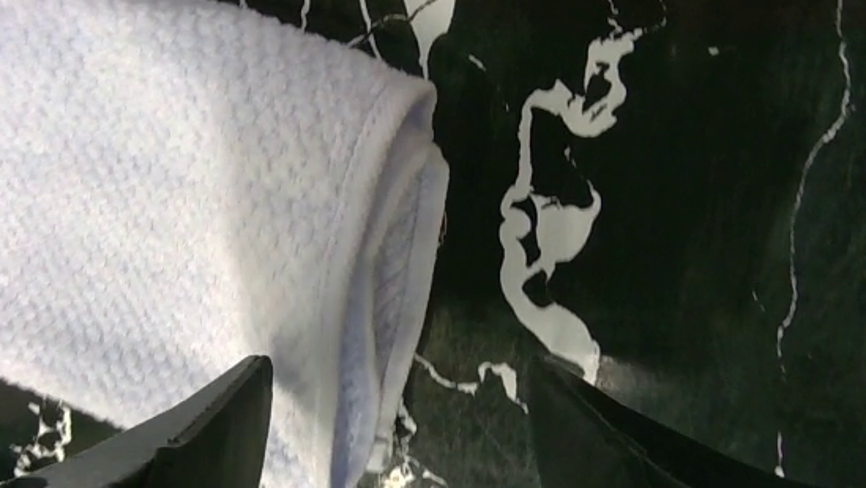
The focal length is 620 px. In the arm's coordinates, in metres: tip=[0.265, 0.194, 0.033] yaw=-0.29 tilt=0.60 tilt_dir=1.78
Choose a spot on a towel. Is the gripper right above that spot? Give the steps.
Towel: at (158, 187)
Where the gripper would land: (417, 345)
Offset right in the picture ~ -0.064 m
Offset up in the picture ~ 0.042 m
Picture right, in the arm's axes = (cos(yaw), sin(yaw)) = (cos(-0.29), sin(-0.29)) = (0.958, -0.286)
Picture up, in the arm's axes = (-sin(yaw), cos(yaw)) = (0.286, 0.958)
Move = offset right * picture right + offset up * picture up = -0.064 * (0.958, -0.286) + 0.042 * (0.286, 0.958) = (-0.049, 0.059) m
Goal = tip + move = (0.265, 0.194) + (-0.049, 0.059) = (0.216, 0.253) m
Length of the move = sqrt((-0.049)**2 + 0.059**2) = 0.077 m
Lined up (within 0.02 m)? 0.077 >= 0.02, so no
